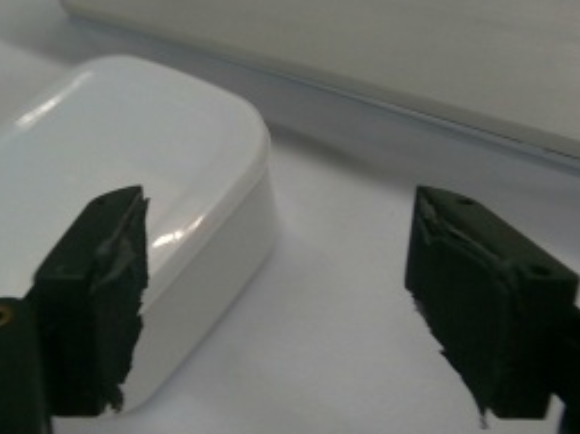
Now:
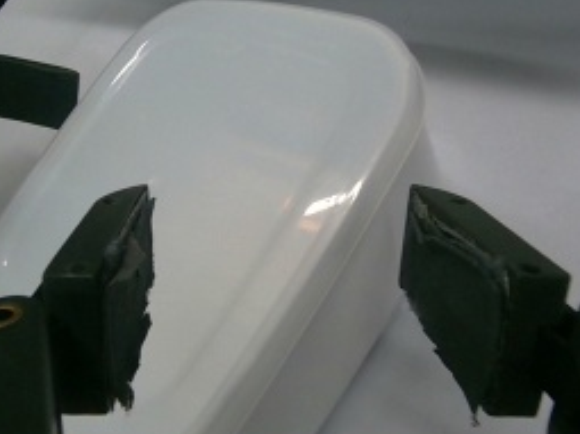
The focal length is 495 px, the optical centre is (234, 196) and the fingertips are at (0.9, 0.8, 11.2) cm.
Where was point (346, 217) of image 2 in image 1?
[193, 233]
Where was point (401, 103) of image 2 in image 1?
[251, 157]
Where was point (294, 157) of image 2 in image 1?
[170, 184]
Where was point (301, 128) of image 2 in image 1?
[180, 166]
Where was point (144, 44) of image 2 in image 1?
[75, 80]
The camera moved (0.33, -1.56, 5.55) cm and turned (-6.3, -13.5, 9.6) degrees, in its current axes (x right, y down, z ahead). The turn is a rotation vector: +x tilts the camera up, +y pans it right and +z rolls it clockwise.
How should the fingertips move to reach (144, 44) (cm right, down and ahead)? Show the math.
Match in image 1: (75, 80)
Lens distortion: small
Without the rotation = (75, 80) rotated by (6.3, 13.5, -9.6) degrees = (173, 47)
Shift in x = 173 − 144 = 29 px
Pixels from centre = 173 − 234 = -61 px
Depth = (focal length × move right − pixels from centre × move ahead) ÷ shift = (495 × 0.33 − (-61) × 5.55) ÷ 29 = (163.35 − (-338.55)) ÷ 29 = 501.9 ÷ 29 = 17.3 cm
Right of the camera = (x − centre x) × depth ÷ focal length = (144 − 234) × 17.3 ÷ 495 = -3.1 cm
Down from the camera = (y − centre y) × depth ÷ focal length = (44 − 196) × 17.3 ÷ 495 = -5.3 cm
Offset = (right, down, depth) − fingertips = (-3.1, -5.3, 17.3) − (0.9, 0.8, 11.2) = (-4.0, -6.1, 6.1) cm
Between the fingers? no
